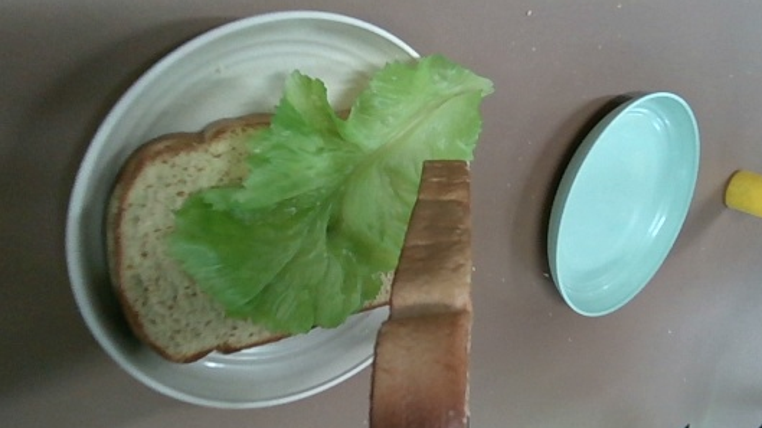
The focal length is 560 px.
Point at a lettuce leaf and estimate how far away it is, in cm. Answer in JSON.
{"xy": [293, 247], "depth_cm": 26.0}
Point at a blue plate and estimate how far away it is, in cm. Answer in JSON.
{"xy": [622, 199], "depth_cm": 51.3}
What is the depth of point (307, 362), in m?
0.32
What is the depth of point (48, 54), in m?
0.20
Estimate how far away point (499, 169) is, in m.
0.39
